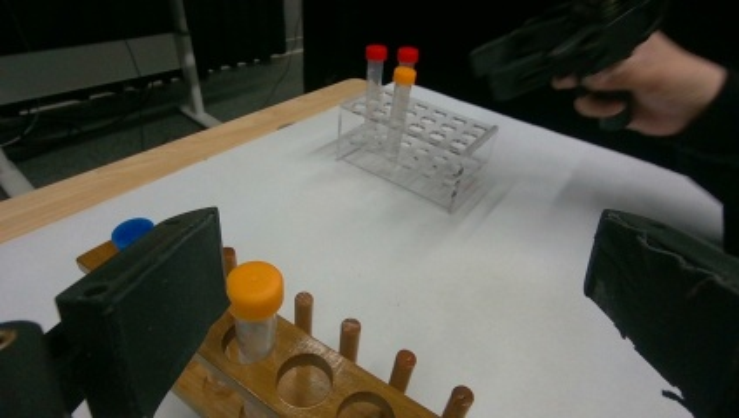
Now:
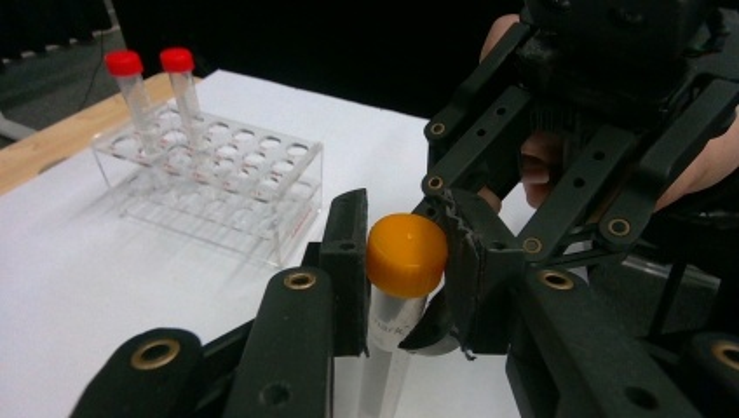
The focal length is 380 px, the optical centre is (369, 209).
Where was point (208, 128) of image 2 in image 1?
[413, 106]
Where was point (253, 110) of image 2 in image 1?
hidden
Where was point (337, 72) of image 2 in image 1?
[480, 101]
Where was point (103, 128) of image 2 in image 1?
[315, 108]
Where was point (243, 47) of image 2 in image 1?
hidden
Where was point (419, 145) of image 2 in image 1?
[560, 152]
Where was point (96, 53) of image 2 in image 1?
[272, 70]
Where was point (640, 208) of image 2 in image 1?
moved
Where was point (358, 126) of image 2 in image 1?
[511, 133]
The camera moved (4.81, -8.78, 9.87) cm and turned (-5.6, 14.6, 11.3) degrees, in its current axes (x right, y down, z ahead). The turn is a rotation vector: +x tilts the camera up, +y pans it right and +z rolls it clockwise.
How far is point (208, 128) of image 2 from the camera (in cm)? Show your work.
Same point in image 1: (413, 106)
Lens distortion: small
Corrected for the turn = (413, 106) rotated by (5.6, -14.6, -11.3) degrees = (290, 66)
Parallax in x = 290 - 208 = 82 px
Pixels from centre = 290 - 369 = -79 px
Depth = (focal length * move right - pixels from centre * move ahead) / parallax = (380 * 4.81 - (-79) * 9.87) / 82 = (1827.8 - (-779.73)) / 82 = 2607.53 / 82 = 31.8 cm
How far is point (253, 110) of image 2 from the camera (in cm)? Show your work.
Same point in image 1: hidden, so can't triangulate
Depth ≈ 47.5 cm
